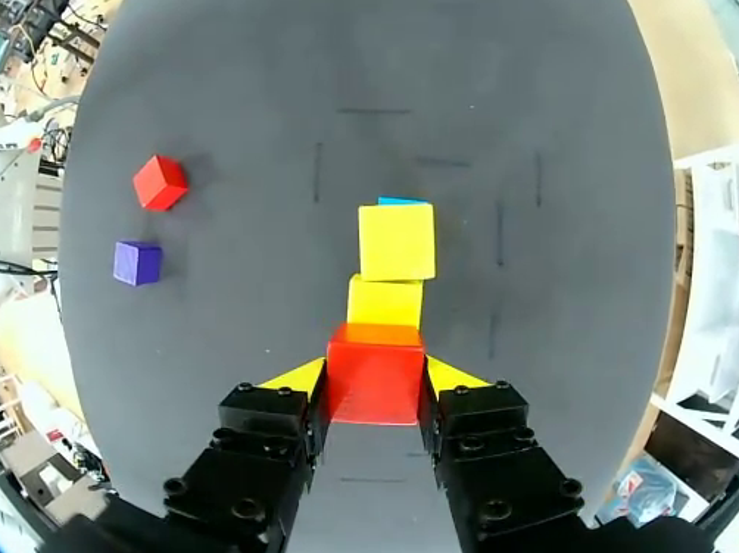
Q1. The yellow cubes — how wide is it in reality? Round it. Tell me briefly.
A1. Around 3 cm, I'd say.

